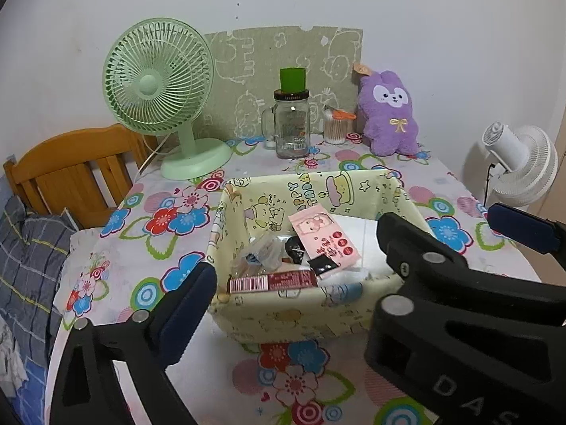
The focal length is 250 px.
[request] Taking max over x of the image's centre point and the purple plush rabbit, which would be picked, the object or the centre?
[reply] the object
[request] Is `depth(the pink packet at (328,236)) - depth(the green cap at (293,80))` positive or negative?
[reply] negative
[request] Would moving the gripper rightward in the image take it from the green cap at (293,80) toward the purple plush rabbit?
[reply] yes
[request] From the camera's view, which way should the green desk fan not be slid if it is meant to get closer to the red-brown wrapped bar sideways: right or left?
[reply] left
[request] Would nudging the green cap at (293,80) leftward in the camera's view give it more room from the green desk fan?
[reply] no
